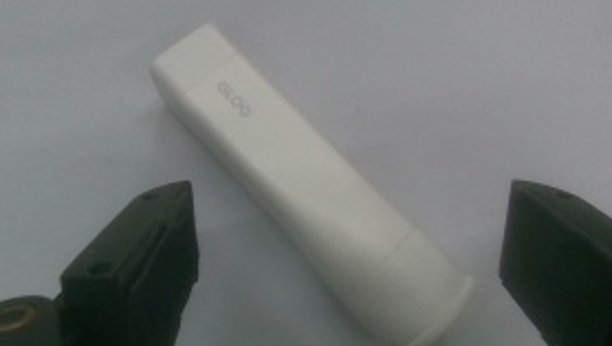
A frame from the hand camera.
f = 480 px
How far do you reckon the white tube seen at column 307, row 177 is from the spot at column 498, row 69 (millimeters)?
76 millimeters

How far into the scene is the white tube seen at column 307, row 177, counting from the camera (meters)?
0.103 meters

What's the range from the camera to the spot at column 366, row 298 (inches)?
3.9 inches

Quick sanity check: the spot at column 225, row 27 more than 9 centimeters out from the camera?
yes

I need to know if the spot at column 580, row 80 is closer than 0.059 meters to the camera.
no

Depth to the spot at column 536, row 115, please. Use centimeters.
13.9 centimeters

